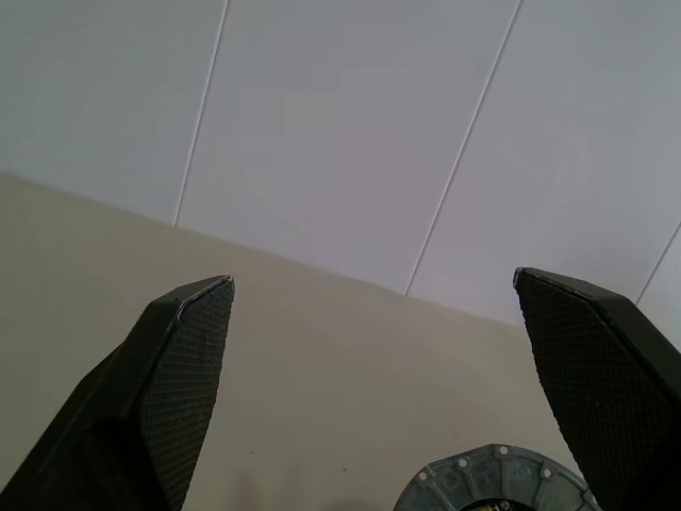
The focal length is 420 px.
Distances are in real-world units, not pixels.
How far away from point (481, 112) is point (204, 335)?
606 mm

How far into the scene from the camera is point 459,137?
60.8cm

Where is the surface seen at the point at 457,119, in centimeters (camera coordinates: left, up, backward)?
(-17.5, 19.4, -60.0)

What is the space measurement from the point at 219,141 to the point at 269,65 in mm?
124

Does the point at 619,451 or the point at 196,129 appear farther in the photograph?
the point at 196,129

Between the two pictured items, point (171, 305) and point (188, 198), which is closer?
point (171, 305)

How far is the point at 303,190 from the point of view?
0.621m

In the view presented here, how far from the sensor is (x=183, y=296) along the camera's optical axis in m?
0.080

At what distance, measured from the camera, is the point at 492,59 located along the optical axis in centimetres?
57.2

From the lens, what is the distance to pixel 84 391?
0.199 feet

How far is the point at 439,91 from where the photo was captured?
0.586 metres

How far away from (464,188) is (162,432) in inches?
24.55

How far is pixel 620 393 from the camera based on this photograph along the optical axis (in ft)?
0.214

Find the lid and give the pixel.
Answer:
(492, 487)

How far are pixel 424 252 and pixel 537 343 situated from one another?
0.577 m

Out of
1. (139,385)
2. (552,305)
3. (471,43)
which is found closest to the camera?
(139,385)

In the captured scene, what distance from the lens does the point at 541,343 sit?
91 mm

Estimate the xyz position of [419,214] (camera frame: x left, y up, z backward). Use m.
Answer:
(-0.130, 0.063, -0.644)
